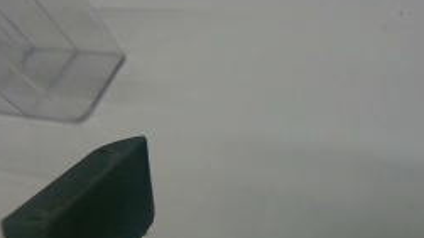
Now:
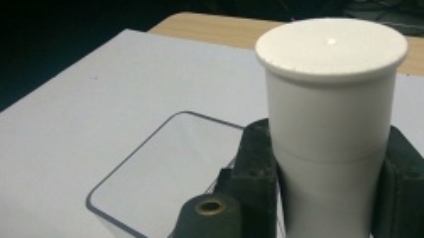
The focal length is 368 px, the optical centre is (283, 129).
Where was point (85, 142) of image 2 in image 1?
out of view
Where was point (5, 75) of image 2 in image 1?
out of view
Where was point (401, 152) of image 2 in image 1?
on the gripper
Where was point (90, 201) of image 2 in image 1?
out of view
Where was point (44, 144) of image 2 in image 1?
out of view
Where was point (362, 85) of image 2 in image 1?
out of view
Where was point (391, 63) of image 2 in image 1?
out of view
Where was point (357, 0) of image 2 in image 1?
out of view
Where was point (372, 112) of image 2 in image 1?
out of view
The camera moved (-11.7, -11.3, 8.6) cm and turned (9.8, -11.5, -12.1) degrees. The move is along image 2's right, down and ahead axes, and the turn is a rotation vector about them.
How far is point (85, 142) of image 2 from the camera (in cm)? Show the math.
In image 1: out of view, so can't triangulate
Estimated depth ≈ 34.0 cm
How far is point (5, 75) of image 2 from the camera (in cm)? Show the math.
In image 1: out of view, so can't triangulate
Estimated depth ≈ 73.2 cm
